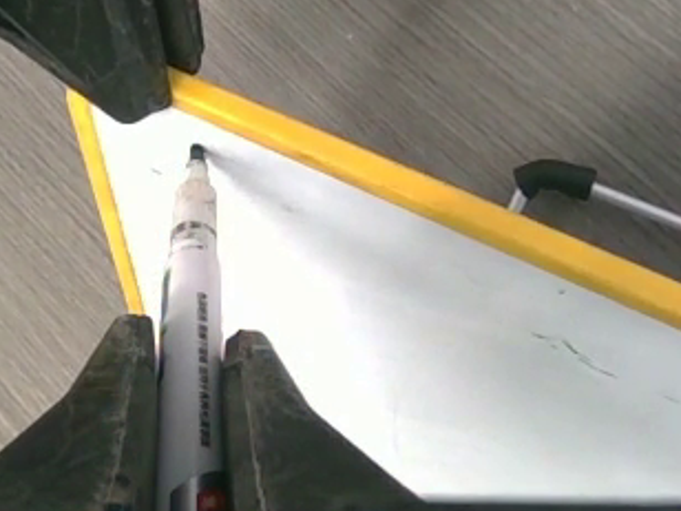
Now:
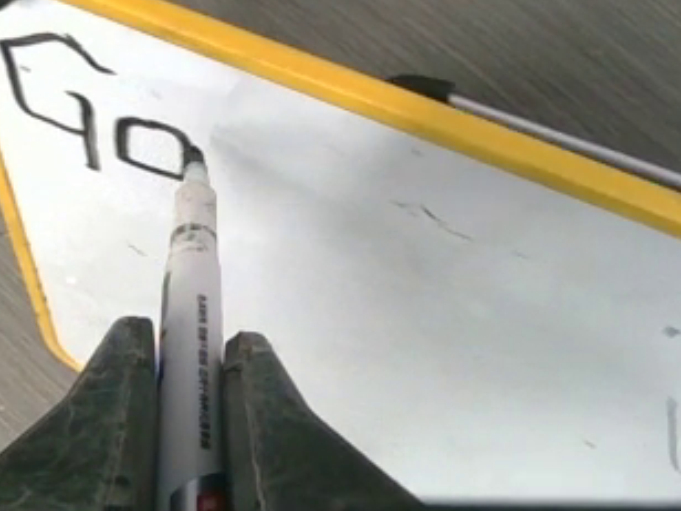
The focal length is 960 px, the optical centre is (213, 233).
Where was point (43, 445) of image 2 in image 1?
on the gripper
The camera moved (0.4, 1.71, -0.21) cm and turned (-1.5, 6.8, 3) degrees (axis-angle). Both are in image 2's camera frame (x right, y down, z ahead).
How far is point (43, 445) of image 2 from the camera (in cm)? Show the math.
Same point in image 1: it moves with the camera, so can't triangulate
Depth by eye ≈ 9.6 cm
